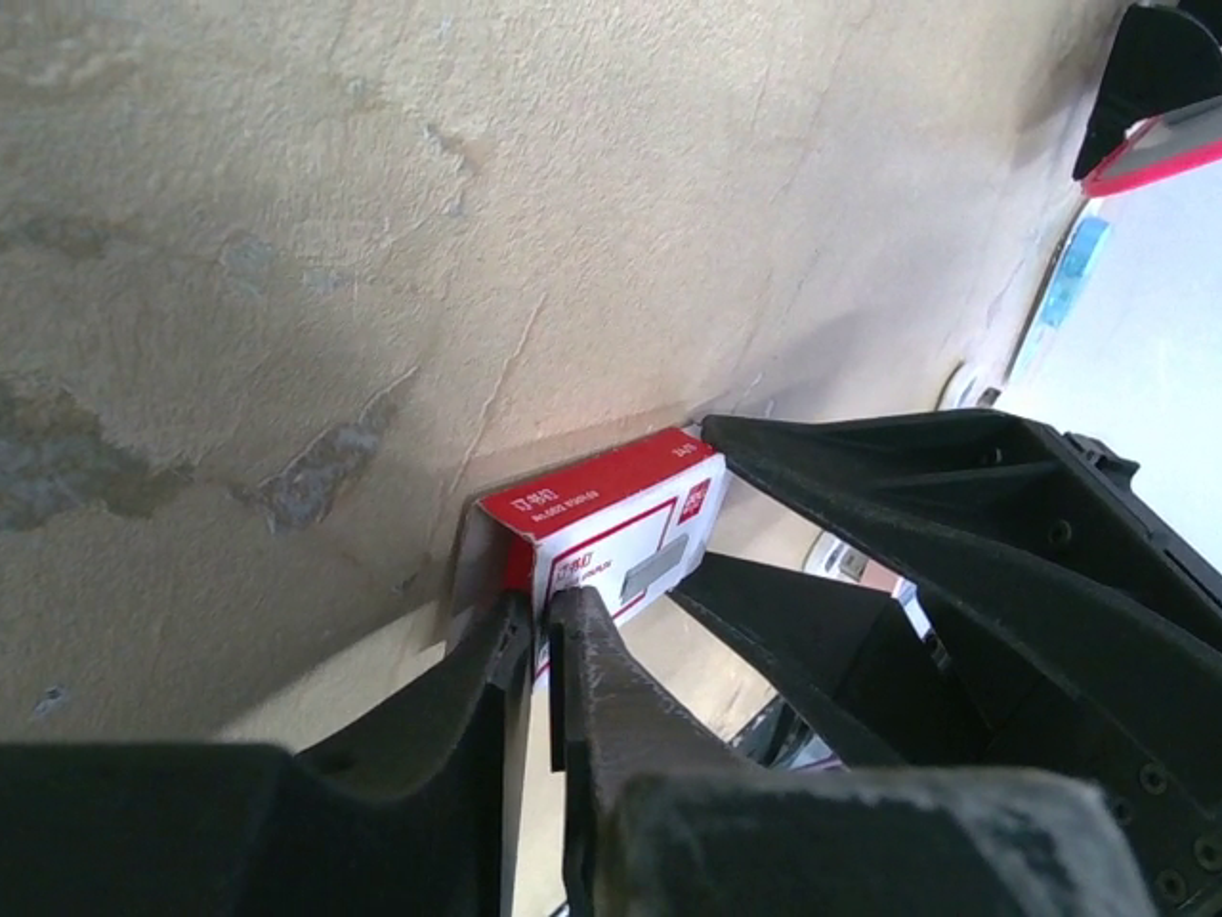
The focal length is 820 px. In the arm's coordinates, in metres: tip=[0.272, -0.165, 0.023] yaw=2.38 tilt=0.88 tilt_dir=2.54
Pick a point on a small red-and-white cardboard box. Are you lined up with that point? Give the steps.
Small red-and-white cardboard box: at (604, 524)
Spot straight below the gripper: (487, 559)
Offset right in the image ≈ 0.016 m
Offset up in the image ≈ 0.008 m
Image right, in the arm's axes = (cos(yaw), sin(yaw)) = (cos(2.38), sin(2.38)) = (-0.724, 0.690)
Image up, in the arm's axes = (-sin(yaw), cos(yaw)) = (-0.690, -0.724)
Move = offset right · image right + offset up · image up = 0.016 · (-0.724, 0.690) + 0.008 · (-0.690, -0.724) = (-0.017, 0.005) m
Goal = tip + move = (0.272, -0.165) + (-0.017, 0.005) = (0.255, -0.160) m
Distance to move = √((-0.017)² + 0.005²) = 0.018 m
Lined up (within 0.02 m)? 0.018 < 0.02, so yes
